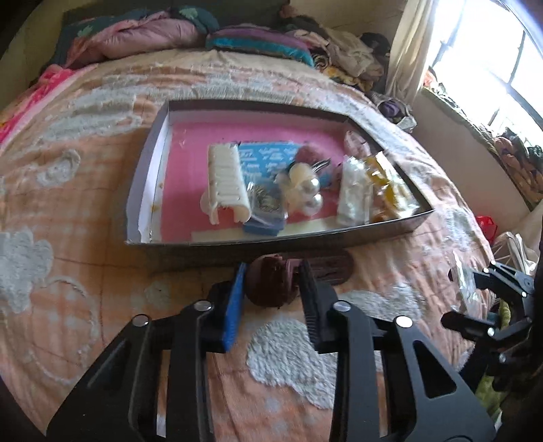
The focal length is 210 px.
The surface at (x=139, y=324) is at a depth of 6.0 cm.
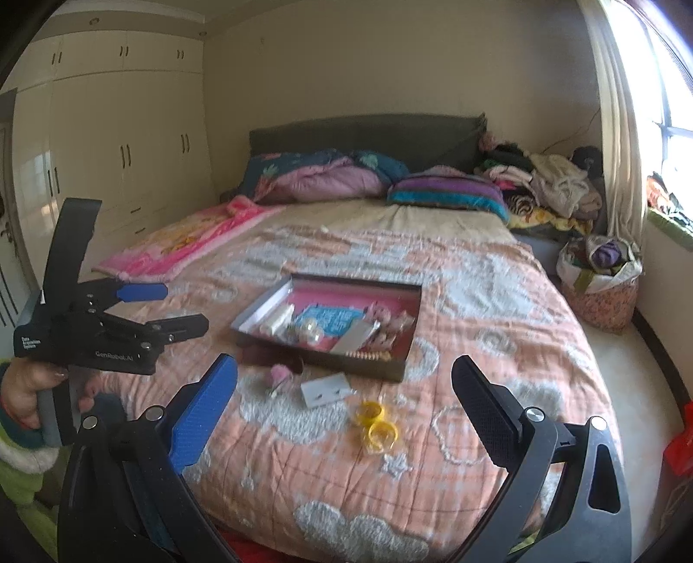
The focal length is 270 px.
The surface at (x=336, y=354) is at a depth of 35.9 cm.
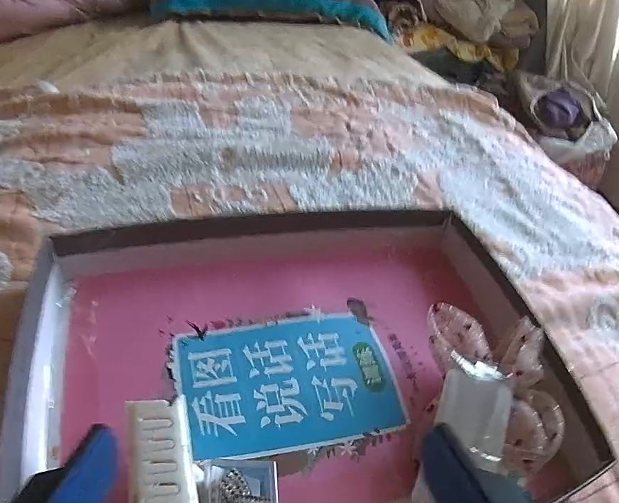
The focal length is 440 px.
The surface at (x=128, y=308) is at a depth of 25.8 cm.
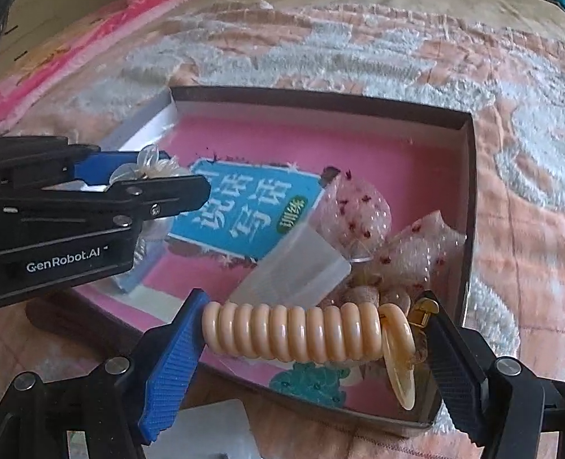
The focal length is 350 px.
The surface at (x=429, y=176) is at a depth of 23.9 cm.
